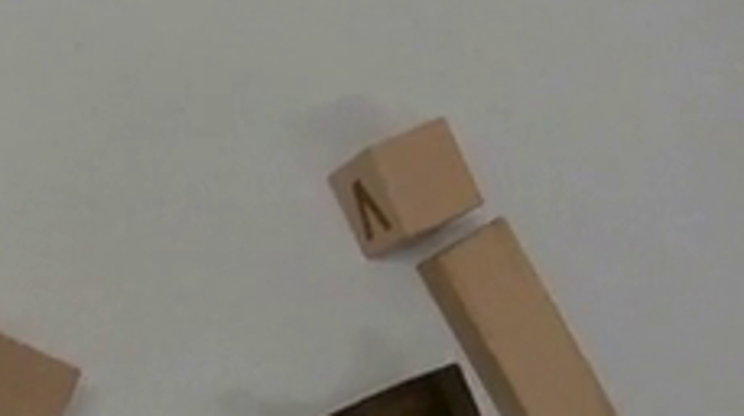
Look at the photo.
Input: As the image shows it, is the block at (404, 190) left or right of the tan cube at (8, 394)? Format: JSON
Output: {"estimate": "right"}
Input: Does the block at (404, 190) have a width smaller than 5 centimeters? Format: JSON
Output: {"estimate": true}
Input: To drag the block at (404, 190) across to the tan cube at (8, 394), does it go up or down in the image? Format: JSON
Output: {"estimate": "down"}
